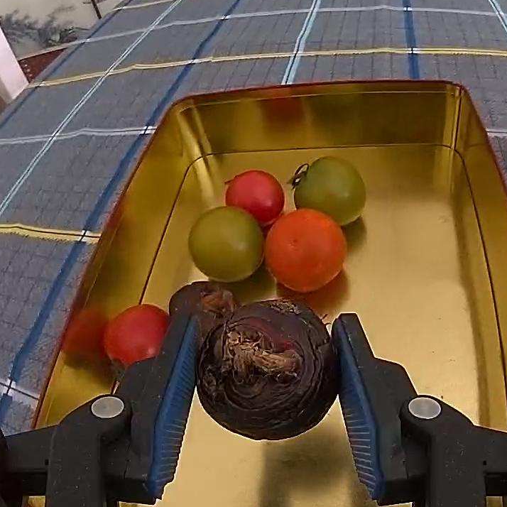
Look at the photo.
<question>Across the image, toward the gold tin tray located at (437, 279), which way does the dark brown fruit located at (211, 301) need to go? Left or right?</question>
<answer>Right</answer>
<question>To put the gold tin tray located at (437, 279) where the orange located at (306, 246) is, should it go right or left in the photo?</question>
<answer>Left</answer>
<question>Is the orange located at (306, 246) too wide for the robot's fingers, which open to 2 cm? Write 1 for yes and 0 for no.</question>
<answer>1</answer>
